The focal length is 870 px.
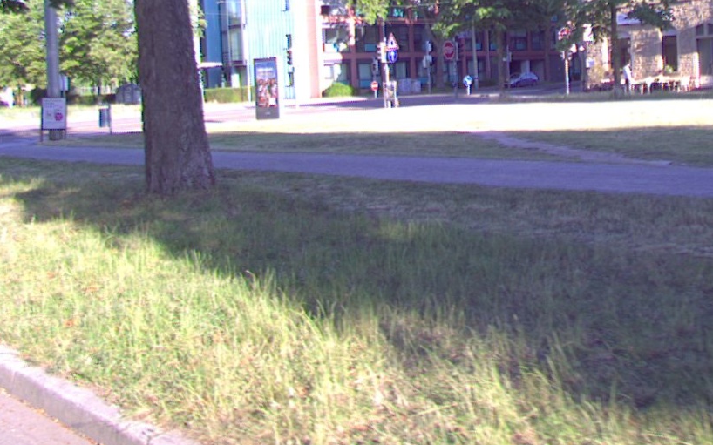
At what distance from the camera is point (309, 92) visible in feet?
252

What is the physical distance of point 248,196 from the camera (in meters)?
9.63

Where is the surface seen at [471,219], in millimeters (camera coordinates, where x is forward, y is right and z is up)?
(7711, 1021, 24)

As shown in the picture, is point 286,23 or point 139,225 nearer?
point 139,225

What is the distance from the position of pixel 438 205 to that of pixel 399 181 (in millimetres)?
1671

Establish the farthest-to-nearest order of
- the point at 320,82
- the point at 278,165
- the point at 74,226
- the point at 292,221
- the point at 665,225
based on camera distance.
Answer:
1. the point at 320,82
2. the point at 278,165
3. the point at 74,226
4. the point at 292,221
5. the point at 665,225

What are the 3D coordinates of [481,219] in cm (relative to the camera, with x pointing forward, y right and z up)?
(771, 111, 2)

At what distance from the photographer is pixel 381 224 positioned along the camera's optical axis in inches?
304

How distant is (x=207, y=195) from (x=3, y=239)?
1.96 metres

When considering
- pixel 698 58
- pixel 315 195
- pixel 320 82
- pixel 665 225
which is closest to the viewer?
pixel 665 225

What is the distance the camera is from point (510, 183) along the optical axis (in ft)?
30.9

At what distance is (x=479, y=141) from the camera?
1694 cm

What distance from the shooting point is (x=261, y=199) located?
31.0ft

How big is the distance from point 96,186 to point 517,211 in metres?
6.67

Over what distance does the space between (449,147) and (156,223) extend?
8107mm

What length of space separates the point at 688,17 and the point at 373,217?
41948 millimetres

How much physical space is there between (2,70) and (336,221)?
75525mm

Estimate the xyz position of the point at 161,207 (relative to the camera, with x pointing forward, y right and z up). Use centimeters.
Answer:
(935, -194, 17)

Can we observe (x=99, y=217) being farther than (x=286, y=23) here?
No

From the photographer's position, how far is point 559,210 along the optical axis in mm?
7626

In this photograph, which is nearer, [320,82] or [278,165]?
[278,165]

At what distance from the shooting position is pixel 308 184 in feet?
34.9

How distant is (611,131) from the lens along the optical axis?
16.8 metres
